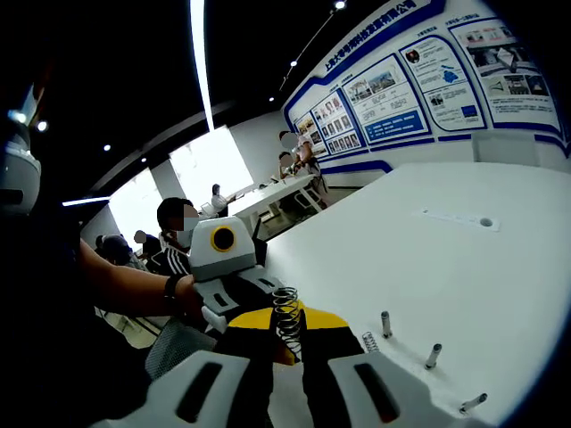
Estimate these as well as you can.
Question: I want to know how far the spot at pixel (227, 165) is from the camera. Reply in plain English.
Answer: The depth is 4.31 m.

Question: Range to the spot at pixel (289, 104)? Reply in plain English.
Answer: I'd say 3.98 m.

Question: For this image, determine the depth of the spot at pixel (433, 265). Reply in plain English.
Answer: 0.29 m, roughly.

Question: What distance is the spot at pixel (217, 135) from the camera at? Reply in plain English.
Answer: Somewhere near 4.11 m.

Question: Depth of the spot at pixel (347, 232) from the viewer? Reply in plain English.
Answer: Approximately 0.59 m.

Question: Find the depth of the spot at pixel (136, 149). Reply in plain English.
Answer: It's about 2.91 m away.

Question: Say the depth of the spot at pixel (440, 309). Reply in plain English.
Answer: Close to 0.20 m.

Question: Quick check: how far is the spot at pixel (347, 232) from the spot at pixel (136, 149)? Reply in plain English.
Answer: ~4.53 m

